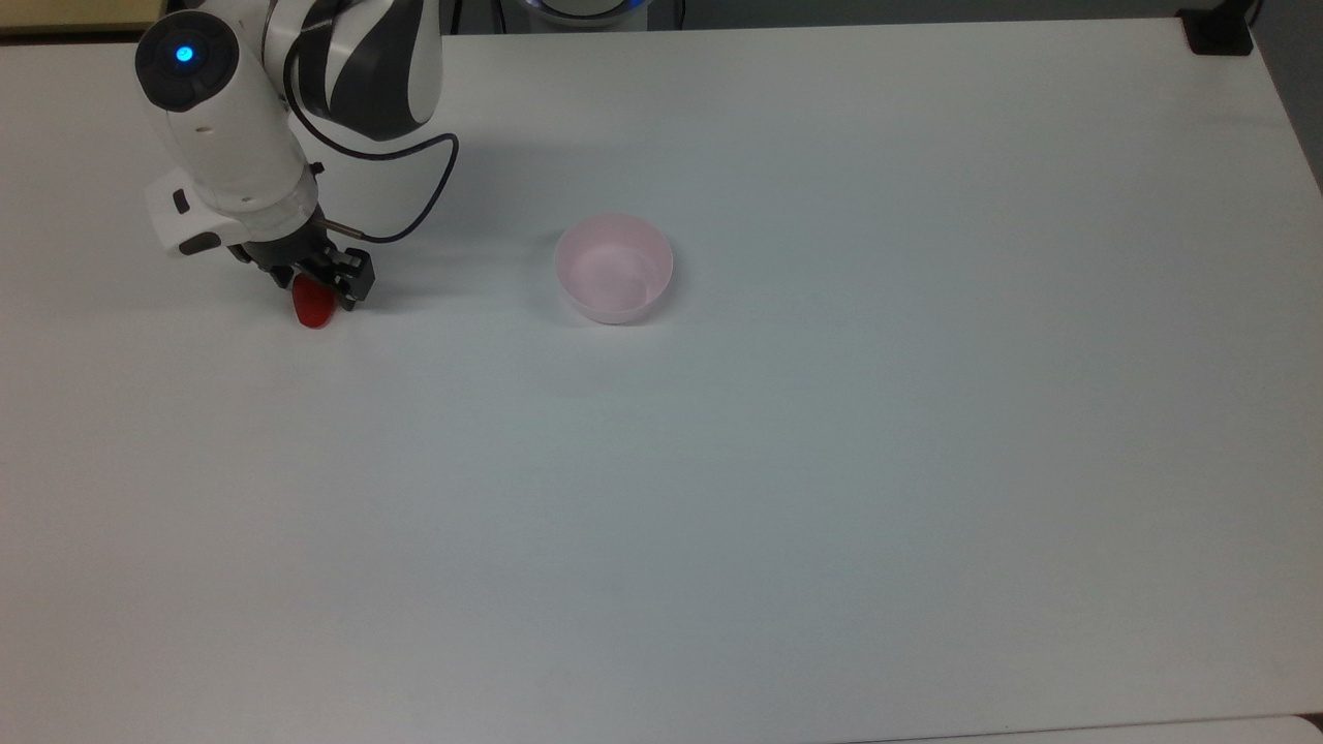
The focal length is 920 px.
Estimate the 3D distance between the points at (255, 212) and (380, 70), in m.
0.155
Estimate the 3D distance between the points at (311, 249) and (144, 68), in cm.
22.3
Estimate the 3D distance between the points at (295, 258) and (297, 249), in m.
0.014
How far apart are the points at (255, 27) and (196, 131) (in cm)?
9.1
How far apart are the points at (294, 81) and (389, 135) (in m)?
0.075
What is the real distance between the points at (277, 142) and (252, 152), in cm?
2.3
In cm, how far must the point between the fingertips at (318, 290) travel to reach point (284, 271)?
3.7
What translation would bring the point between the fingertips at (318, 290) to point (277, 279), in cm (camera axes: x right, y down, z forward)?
-3.3, -0.9, -2.2
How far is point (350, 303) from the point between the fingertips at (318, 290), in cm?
4.4
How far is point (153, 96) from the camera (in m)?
0.606
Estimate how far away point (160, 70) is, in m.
0.604
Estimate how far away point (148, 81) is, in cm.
60.4
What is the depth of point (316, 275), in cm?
85.4
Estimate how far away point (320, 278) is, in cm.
85.8
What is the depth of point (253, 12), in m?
0.649
